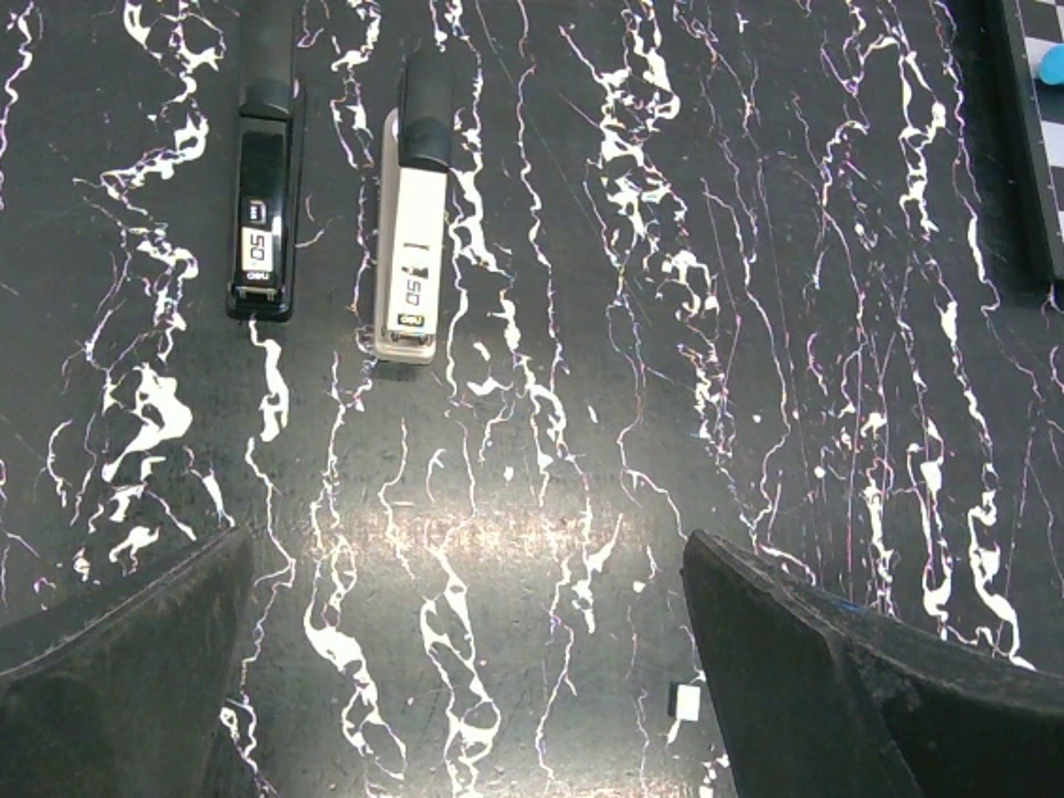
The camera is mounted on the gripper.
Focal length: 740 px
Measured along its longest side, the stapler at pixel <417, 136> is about 6.2 inches.
